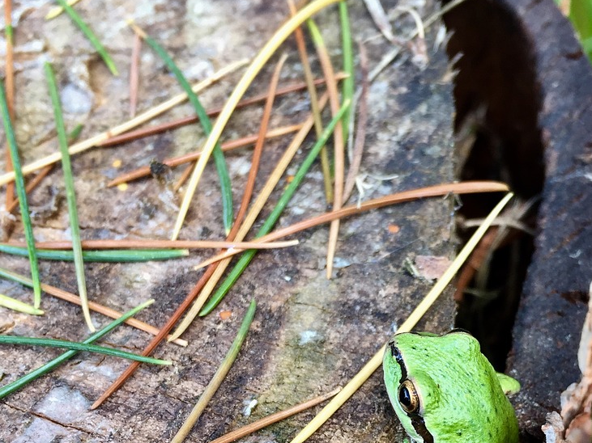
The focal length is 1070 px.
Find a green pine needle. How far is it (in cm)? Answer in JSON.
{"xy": [69, 194], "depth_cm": 14.3}
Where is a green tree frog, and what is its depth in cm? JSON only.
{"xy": [450, 442], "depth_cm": 14.1}
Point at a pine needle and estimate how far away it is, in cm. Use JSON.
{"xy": [173, 440], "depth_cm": 12.5}
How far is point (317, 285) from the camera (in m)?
0.138
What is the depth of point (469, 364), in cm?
13.8
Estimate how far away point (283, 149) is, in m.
0.152
